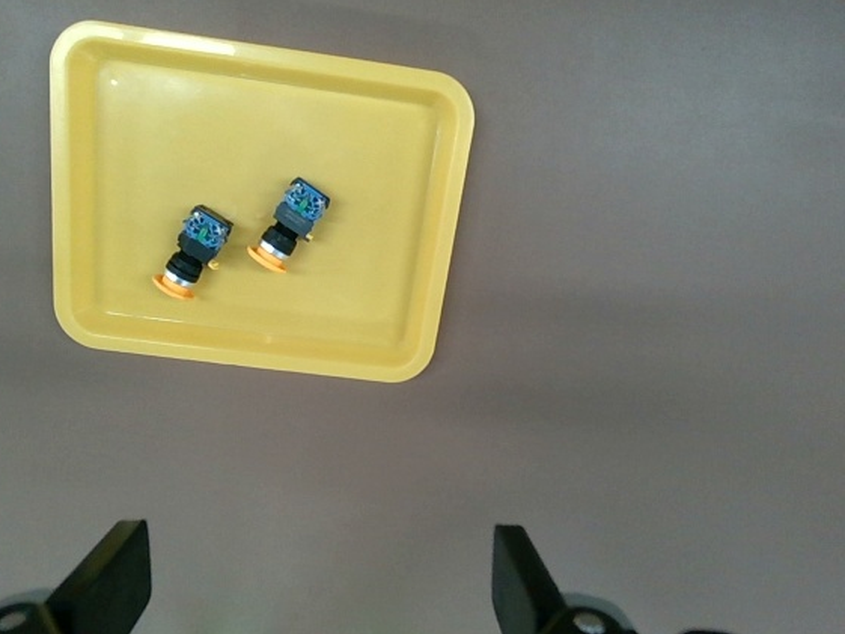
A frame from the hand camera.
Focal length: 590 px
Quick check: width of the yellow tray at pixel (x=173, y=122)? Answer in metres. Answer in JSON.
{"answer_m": 0.331}
